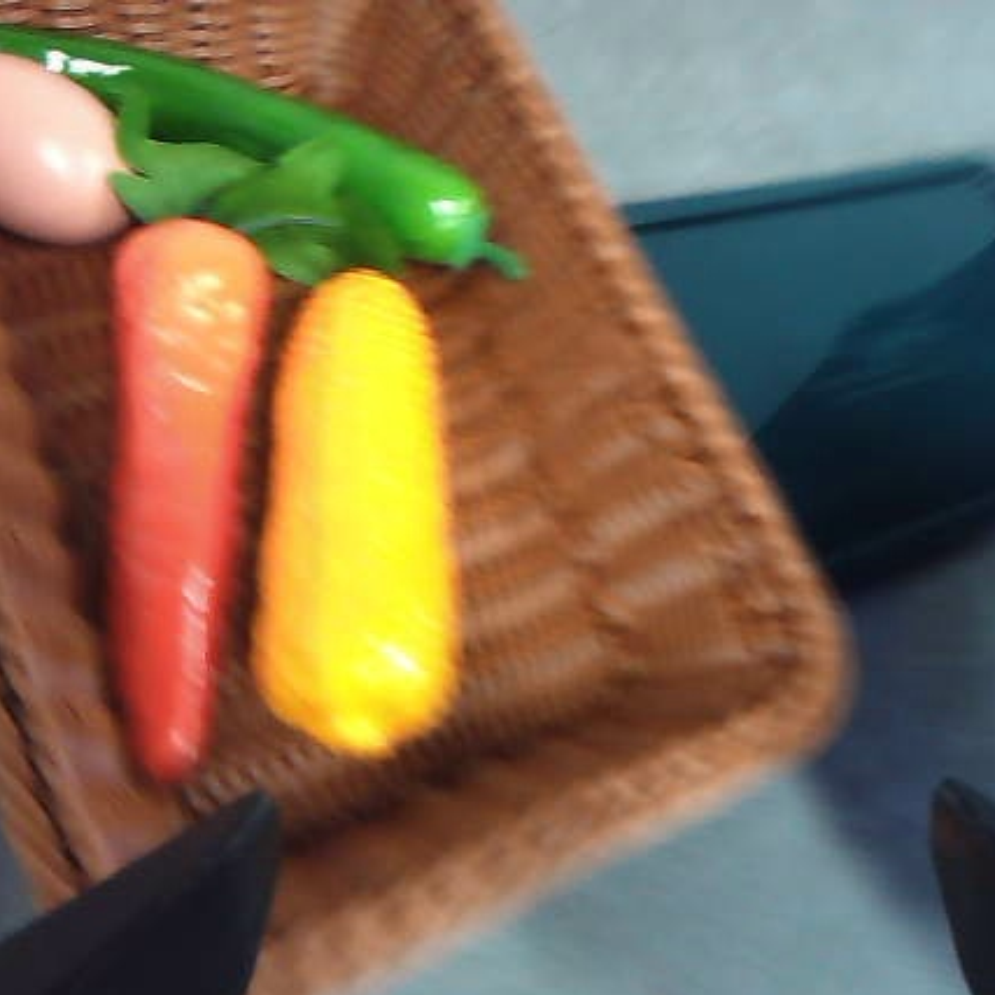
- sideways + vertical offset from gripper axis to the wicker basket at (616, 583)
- right by 0.1cm, down by 4.8cm
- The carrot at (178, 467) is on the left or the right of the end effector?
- left
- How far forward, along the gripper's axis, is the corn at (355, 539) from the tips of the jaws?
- 13.8cm
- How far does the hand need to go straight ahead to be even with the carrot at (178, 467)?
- 15.1cm
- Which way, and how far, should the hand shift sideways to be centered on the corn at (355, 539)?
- left by 6.3cm
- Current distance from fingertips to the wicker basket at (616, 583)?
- 20.0cm
